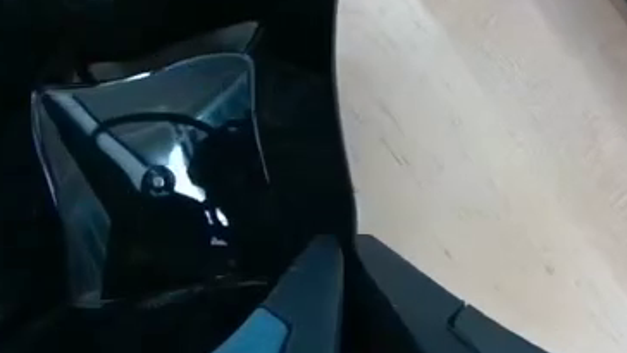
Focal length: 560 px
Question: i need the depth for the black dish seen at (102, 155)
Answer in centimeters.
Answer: 12.9 centimeters

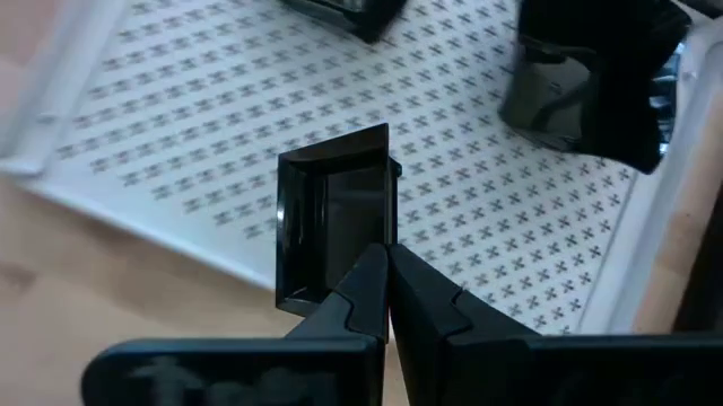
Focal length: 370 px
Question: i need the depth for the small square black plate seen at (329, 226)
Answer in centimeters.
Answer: 14.5 centimeters

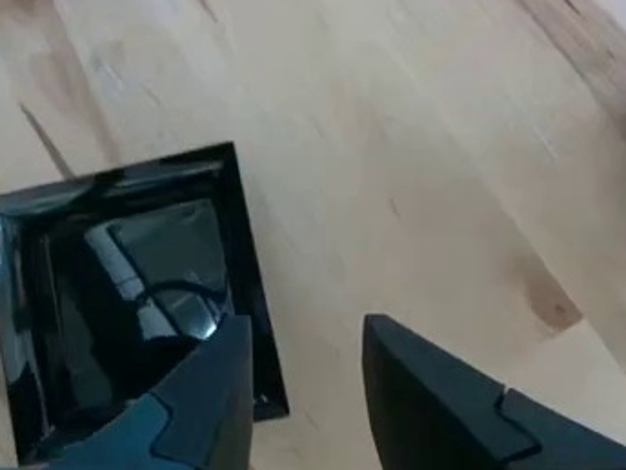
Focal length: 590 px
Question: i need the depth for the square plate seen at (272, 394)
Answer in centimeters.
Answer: 13.3 centimeters

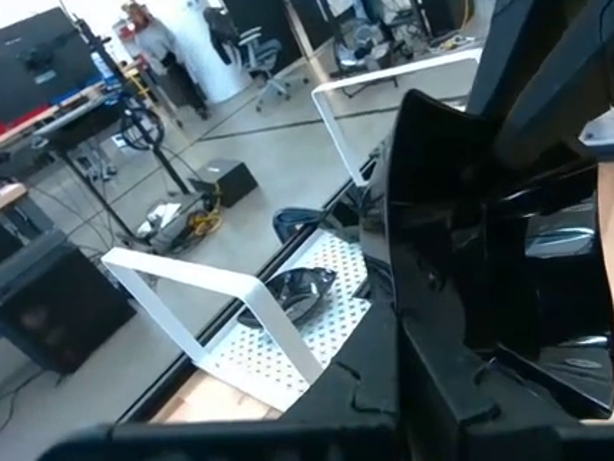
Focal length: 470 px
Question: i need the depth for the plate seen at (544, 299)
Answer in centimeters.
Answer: 13.4 centimeters

